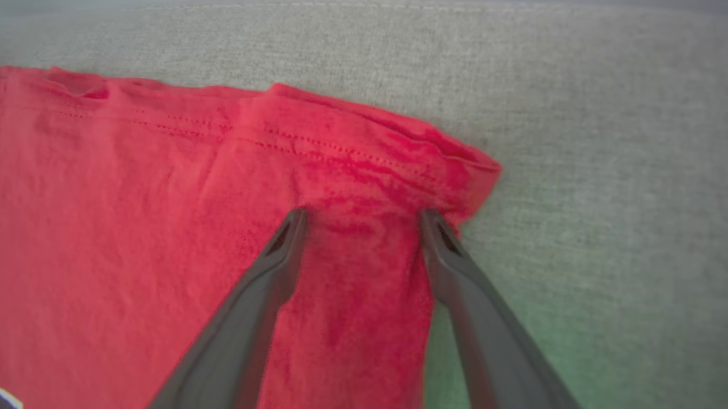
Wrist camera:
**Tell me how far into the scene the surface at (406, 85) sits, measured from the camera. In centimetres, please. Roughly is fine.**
approx. 12 centimetres

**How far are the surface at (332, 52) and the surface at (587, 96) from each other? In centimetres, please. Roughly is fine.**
approx. 10 centimetres

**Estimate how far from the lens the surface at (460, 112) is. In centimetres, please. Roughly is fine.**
approx. 11 centimetres

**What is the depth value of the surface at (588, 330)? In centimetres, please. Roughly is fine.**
approx. 9 centimetres

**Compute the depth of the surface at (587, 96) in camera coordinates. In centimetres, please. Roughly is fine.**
approx. 10 centimetres

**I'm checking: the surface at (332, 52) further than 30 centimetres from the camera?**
no

